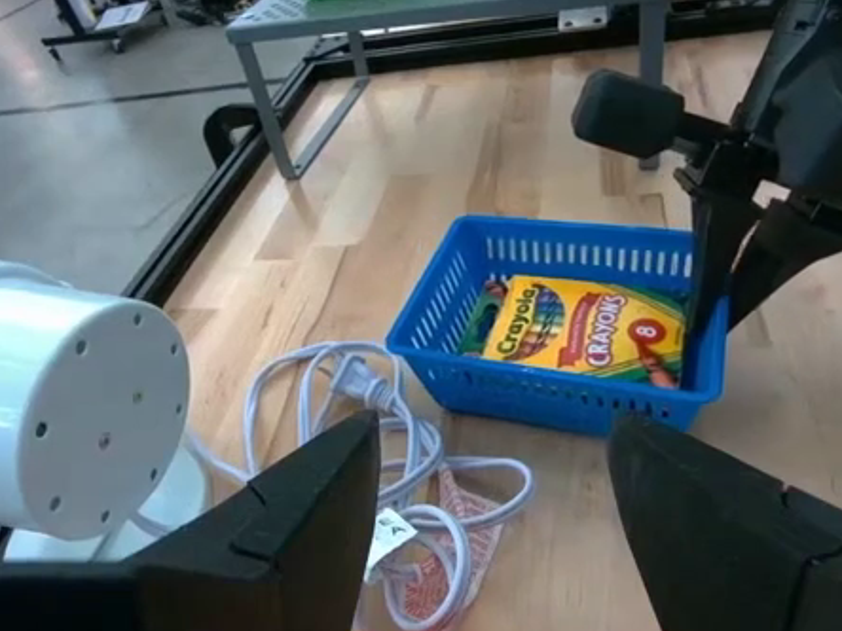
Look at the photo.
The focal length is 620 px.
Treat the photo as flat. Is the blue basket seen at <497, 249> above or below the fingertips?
above
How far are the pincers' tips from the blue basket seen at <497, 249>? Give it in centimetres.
26.9 centimetres
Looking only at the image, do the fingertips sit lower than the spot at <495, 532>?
no
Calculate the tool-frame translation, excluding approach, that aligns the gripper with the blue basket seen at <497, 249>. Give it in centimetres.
2.3 centimetres to the right / 2.8 centimetres down
